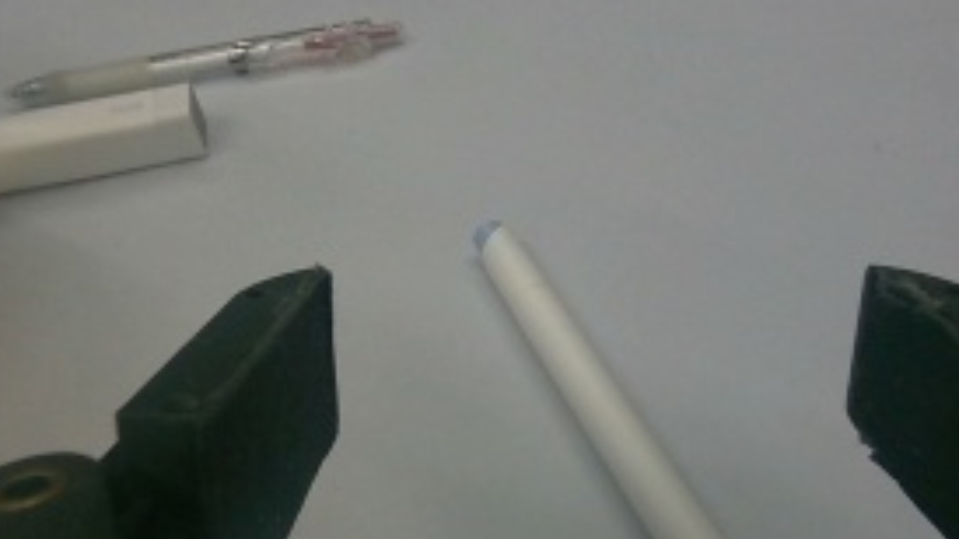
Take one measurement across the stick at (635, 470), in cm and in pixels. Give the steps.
Physical size ≈ 1.3 cm
Opposite edges: (617, 482), (664, 451)
Size in the image = √((664 - 617)² + (482 - 451)²) = 56 px
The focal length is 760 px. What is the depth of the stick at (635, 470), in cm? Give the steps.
Depth = focal length × physical size / size in the image = 760 × 1.3 / 56 = 17.6 cm
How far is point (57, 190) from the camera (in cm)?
25.5
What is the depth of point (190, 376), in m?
0.071
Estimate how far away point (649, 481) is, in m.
0.173
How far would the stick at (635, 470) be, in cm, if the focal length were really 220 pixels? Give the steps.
Depth = focal length × physical size / size in the image = 220 × 1.3 / 56 = 5.1 cm
